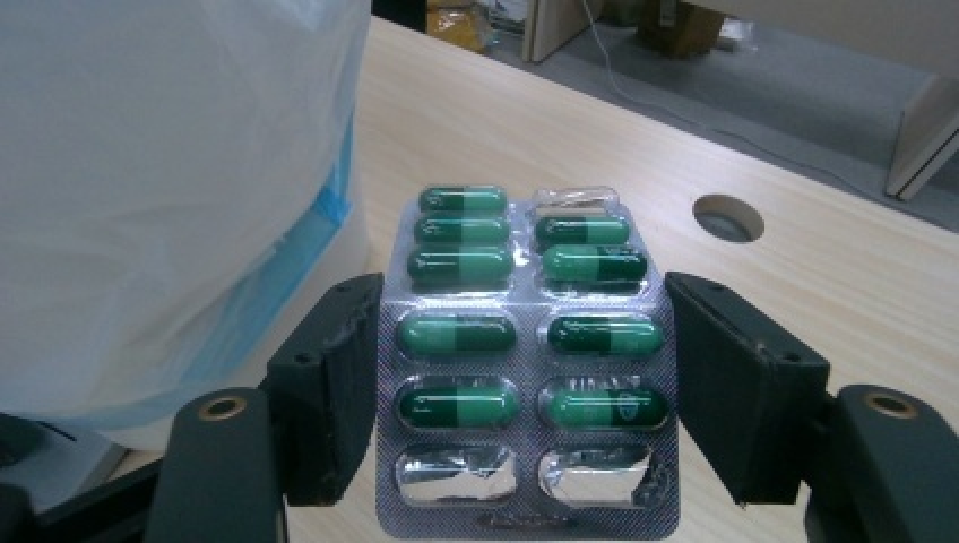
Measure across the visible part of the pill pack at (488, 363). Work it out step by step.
Real size ≈ 5.3 cm
Edge pixels: (378, 363), (675, 363)
Apparent size = 675 - 378 = 297 px
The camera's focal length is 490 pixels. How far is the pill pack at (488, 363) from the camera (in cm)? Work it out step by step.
Depth = focal length * real size / apparent size = 490 * 5.3 / 297 = 8.7 cm
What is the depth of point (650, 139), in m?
0.404
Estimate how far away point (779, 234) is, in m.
0.342
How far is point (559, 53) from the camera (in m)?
1.593
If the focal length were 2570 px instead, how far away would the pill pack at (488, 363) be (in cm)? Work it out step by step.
Depth = focal length * real size / apparent size = 2570 * 5.3 / 297 = 45.9 cm
